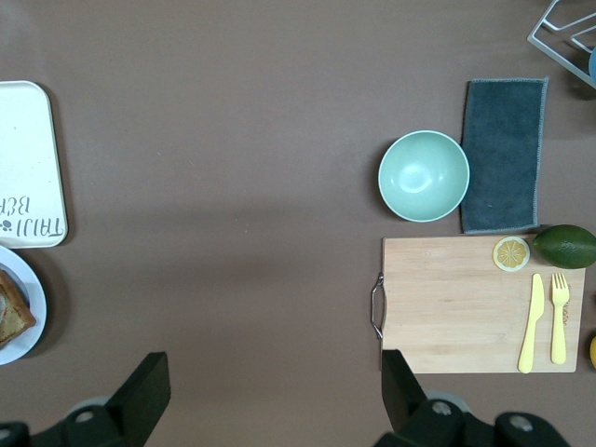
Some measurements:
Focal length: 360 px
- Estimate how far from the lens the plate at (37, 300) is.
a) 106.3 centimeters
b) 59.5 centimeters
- b)
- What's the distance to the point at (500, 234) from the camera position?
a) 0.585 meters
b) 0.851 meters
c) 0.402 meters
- a)
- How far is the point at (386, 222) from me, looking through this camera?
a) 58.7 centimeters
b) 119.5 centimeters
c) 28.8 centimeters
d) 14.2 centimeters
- a)
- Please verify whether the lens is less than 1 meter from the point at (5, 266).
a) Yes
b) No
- a)
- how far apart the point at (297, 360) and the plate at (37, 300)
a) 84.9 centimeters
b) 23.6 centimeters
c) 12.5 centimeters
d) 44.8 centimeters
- d)
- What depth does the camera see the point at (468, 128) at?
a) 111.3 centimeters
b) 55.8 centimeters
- b)
